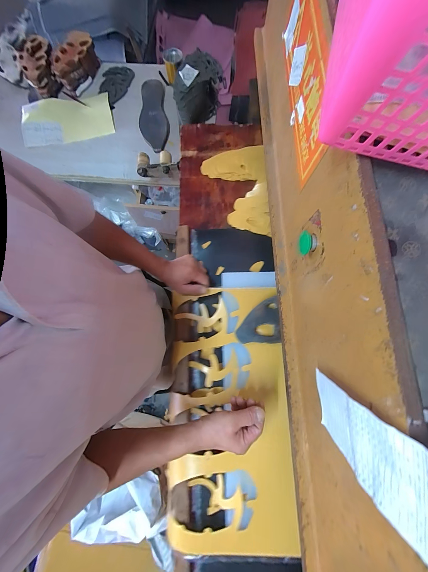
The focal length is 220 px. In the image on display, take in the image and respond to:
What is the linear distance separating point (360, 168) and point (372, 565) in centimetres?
44.7

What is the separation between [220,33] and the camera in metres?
1.648

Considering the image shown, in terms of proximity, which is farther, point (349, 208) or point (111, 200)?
point (111, 200)

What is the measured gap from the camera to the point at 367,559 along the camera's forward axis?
0.822 ft

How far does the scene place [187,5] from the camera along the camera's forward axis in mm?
1709

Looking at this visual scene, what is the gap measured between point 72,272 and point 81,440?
0.196 metres

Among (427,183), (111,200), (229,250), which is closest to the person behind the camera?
(427,183)

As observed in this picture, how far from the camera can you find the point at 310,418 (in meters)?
0.397

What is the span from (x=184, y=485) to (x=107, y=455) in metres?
0.247

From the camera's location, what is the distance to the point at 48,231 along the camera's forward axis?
0.245 m

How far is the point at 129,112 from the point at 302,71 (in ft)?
2.702

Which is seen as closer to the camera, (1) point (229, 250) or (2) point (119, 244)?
(2) point (119, 244)

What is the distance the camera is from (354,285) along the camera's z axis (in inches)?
10.18

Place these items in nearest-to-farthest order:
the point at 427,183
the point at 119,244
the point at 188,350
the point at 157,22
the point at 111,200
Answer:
the point at 427,183
the point at 119,244
the point at 188,350
the point at 111,200
the point at 157,22

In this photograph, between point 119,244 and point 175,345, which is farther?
point 175,345

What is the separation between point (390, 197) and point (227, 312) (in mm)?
381

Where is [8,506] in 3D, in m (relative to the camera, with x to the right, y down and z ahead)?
(-0.169, 0.181, 0.178)

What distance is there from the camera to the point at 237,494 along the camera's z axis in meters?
0.475

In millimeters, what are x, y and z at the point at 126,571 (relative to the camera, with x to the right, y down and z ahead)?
(-476, 1555, 1182)

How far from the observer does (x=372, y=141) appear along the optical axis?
0.219 metres

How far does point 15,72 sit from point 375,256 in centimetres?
153.6

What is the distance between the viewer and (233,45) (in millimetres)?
1528

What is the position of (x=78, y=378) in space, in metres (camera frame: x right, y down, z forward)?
(-0.155, 0.105, 0.246)
